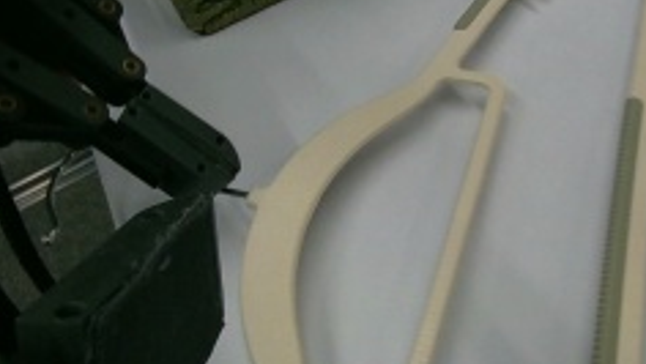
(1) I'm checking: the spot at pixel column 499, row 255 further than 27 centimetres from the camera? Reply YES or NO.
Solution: NO
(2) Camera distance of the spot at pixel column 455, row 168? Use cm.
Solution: That's 21.4 centimetres.
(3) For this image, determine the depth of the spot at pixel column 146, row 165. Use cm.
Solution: It's roughly 20.5 centimetres from the lens.
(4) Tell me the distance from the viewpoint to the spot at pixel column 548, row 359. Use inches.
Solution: Somewhere near 6.3 inches.
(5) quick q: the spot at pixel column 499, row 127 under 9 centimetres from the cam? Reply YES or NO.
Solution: NO
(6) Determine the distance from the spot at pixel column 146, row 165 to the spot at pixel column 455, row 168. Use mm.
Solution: I'd say 106 millimetres.
